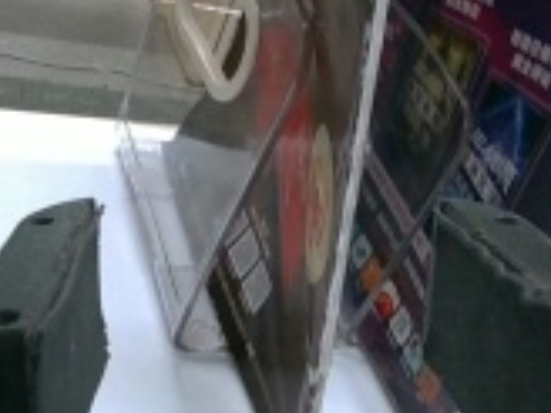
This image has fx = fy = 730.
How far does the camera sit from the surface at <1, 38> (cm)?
about 168.0 centimetres
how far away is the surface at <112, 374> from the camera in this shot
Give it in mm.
about 271 millimetres
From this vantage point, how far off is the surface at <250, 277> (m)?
about 0.306 metres
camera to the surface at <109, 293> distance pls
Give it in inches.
about 11.9 inches
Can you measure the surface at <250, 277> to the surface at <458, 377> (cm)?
about 21.0 centimetres
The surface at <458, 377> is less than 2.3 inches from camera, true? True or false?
false
